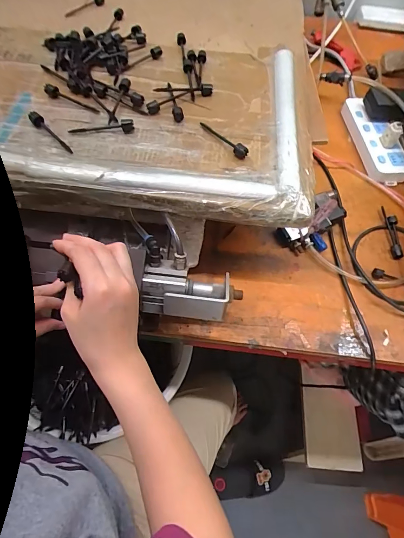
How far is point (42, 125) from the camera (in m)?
0.445
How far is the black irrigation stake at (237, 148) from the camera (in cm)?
45.9
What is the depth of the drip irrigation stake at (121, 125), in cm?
46.3
